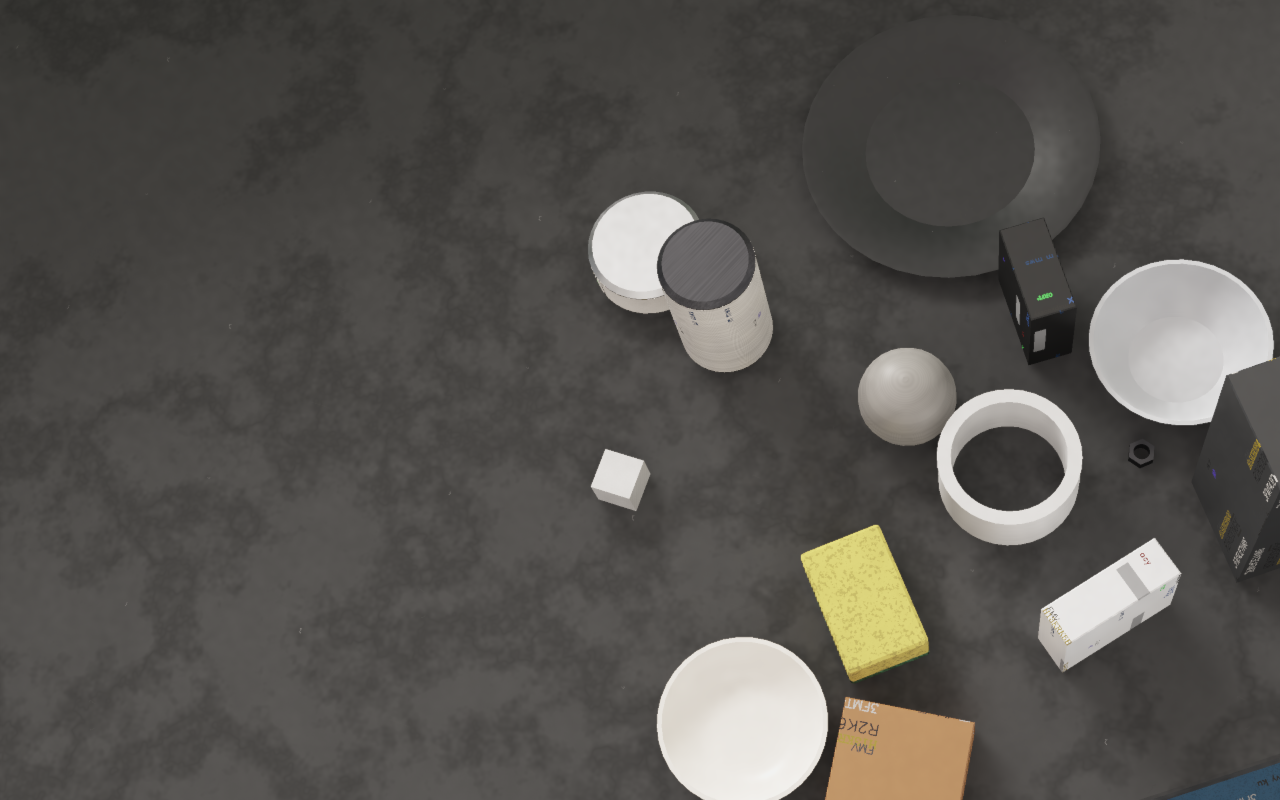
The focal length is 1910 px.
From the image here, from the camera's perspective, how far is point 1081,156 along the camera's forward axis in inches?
53.58

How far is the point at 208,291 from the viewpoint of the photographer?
1.457 m

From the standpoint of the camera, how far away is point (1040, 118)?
1.384 m

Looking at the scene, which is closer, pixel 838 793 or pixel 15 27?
pixel 838 793

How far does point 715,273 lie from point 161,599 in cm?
46.9

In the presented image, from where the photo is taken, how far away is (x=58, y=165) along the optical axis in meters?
1.520

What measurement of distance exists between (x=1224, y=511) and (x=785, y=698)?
307mm

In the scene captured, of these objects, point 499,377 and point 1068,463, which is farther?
point 499,377

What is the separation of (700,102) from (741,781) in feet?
1.678

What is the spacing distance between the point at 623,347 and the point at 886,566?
0.854 ft

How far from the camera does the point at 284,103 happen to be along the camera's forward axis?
150.5cm

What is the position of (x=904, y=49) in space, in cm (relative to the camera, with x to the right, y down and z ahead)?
(19.6, -25.9, 141.6)

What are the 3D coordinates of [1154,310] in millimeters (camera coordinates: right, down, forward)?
(354, -62, 1317)

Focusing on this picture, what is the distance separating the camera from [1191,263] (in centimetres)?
129.5

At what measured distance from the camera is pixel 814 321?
4.480ft

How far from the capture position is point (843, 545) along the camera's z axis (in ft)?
4.158

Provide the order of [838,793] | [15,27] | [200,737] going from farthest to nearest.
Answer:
[15,27] → [200,737] → [838,793]
